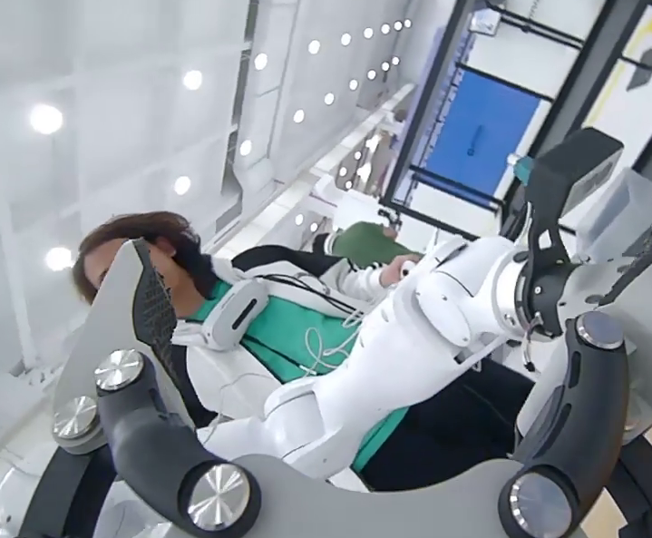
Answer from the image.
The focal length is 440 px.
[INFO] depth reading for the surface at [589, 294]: 0.266m
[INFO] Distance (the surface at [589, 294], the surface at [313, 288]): 0.775m
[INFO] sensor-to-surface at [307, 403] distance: 0.590m
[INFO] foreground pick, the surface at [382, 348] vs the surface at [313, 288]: the surface at [382, 348]
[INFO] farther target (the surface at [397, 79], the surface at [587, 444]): the surface at [397, 79]
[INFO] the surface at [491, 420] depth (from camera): 0.864m
